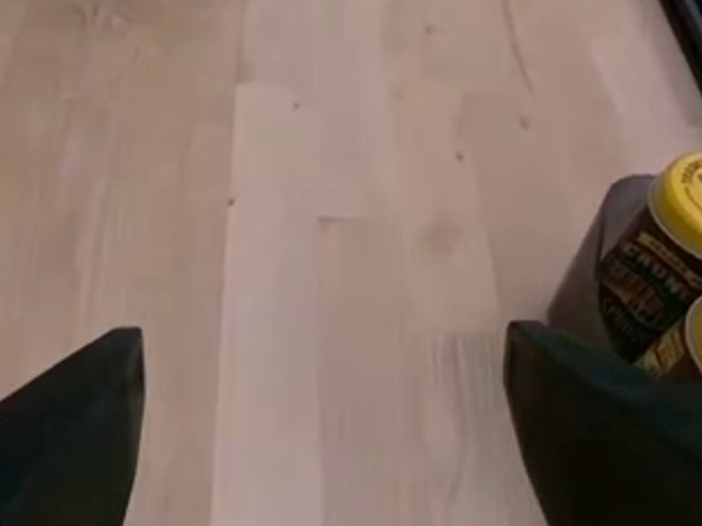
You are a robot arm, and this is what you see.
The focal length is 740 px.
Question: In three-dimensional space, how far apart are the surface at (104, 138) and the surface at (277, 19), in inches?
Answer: Roughly 6.0 in in a straight line.

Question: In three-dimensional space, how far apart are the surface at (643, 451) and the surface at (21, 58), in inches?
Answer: Roughly 17.5 in in a straight line.

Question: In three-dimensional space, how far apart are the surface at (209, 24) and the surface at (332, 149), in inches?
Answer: Roughly 5.1 in in a straight line.

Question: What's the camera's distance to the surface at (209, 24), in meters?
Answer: Its depth is about 0.473 m.

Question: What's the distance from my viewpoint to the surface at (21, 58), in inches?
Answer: Maybe 16.9 in.

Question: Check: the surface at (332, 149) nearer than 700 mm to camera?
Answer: yes

